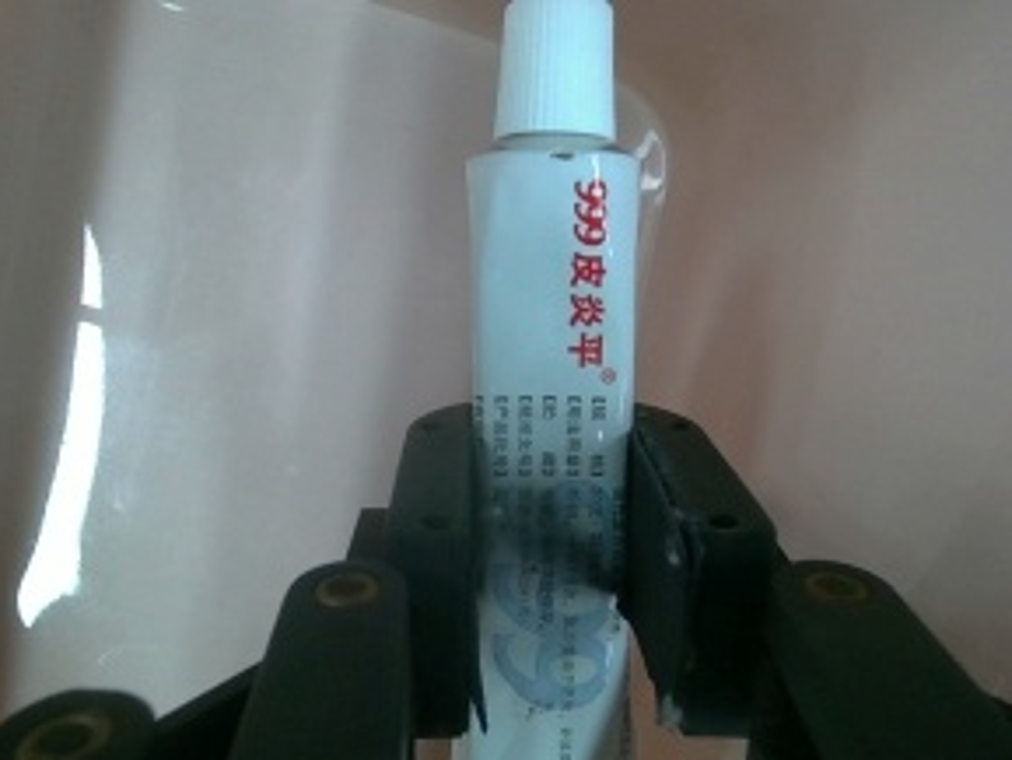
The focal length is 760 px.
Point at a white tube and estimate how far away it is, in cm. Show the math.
Position in the image: (558, 436)
Opposite edges: (475, 419), (633, 421)
Span in pixels = √((633 - 475)² + (421 - 419)²) = 158 px
True span ≈ 1.9 cm
Distance from the camera = focal length × true span / span in pixels = 760 × 1.9 / 158 = 9.1 cm
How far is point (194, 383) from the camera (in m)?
0.161
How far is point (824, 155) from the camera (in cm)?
12.8
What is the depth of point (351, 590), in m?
0.072
